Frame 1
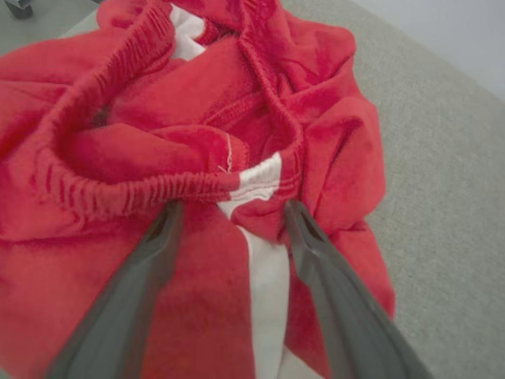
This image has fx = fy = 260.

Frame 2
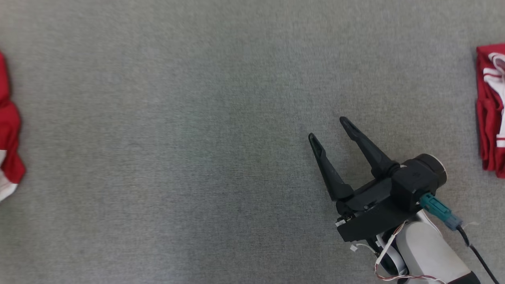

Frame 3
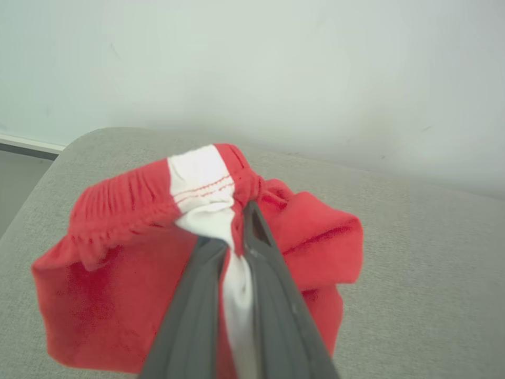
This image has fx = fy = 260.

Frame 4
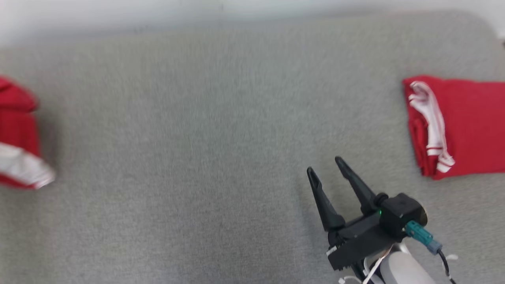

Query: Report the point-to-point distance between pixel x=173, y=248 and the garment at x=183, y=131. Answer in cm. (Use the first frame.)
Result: The distance of pixel x=173, y=248 from the garment at x=183, y=131 is about 5.2 cm.
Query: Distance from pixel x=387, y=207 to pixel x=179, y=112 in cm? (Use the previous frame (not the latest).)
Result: distance from pixel x=179, y=112 to pixel x=387, y=207 is roughly 38.4 cm
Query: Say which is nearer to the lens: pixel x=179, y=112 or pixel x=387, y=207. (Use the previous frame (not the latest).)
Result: Of pixel x=179, y=112 and pixel x=387, y=207, the camera is closer to pixel x=387, y=207.
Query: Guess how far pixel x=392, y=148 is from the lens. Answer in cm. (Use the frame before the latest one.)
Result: Pixel x=392, y=148 sits 53.0 cm from the camera.
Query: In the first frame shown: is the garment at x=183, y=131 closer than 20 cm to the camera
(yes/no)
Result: yes
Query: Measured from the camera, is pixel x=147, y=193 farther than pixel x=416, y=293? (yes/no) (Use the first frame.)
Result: no
